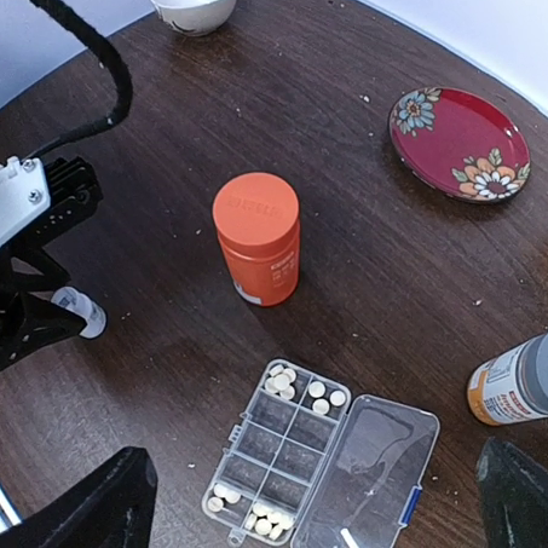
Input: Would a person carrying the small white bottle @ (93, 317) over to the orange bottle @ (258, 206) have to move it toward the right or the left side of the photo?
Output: right
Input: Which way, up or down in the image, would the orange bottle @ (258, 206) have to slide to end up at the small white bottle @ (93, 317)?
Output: down
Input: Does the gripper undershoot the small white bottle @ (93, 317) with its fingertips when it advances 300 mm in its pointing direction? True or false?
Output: false
